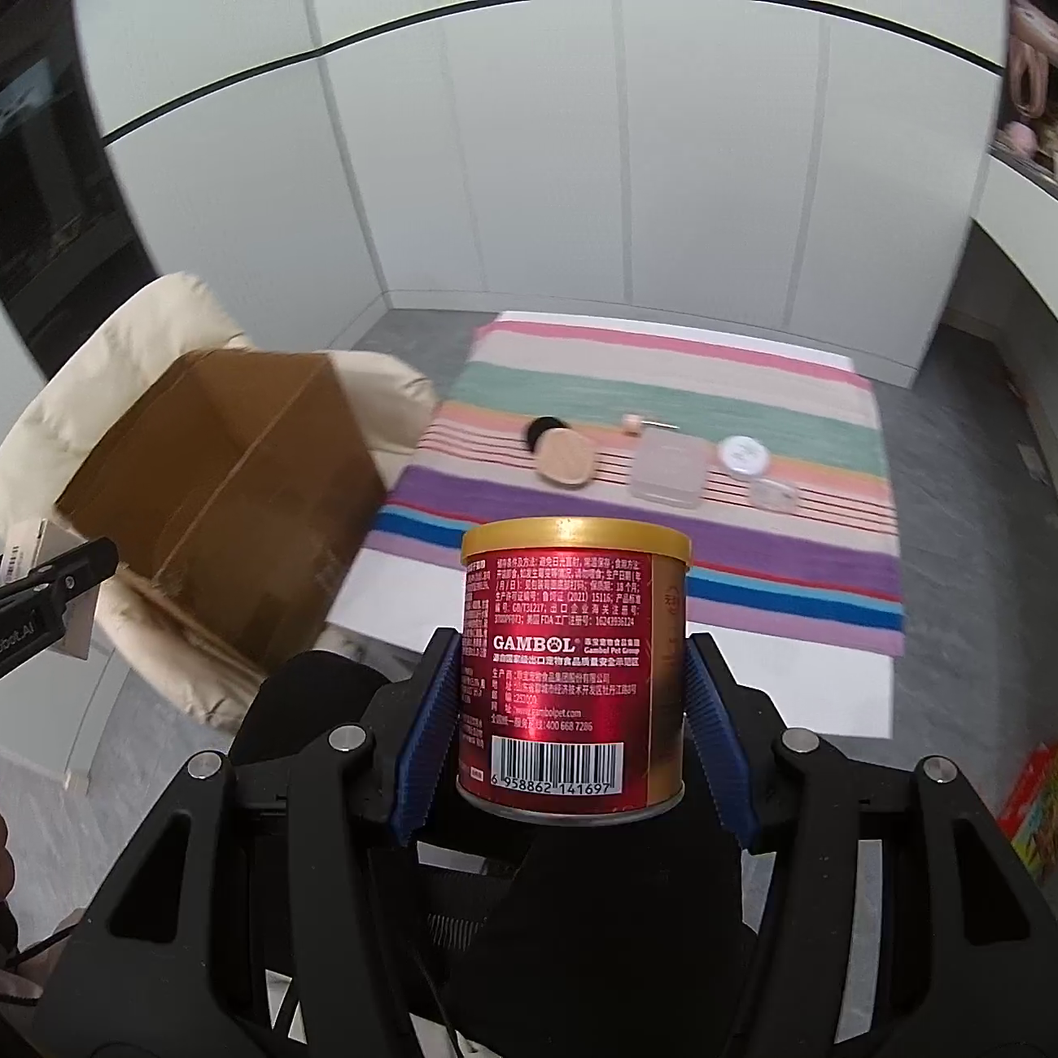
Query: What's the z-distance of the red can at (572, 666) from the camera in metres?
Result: 0.092 m from the camera.
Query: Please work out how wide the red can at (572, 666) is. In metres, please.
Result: About 0.047 m.
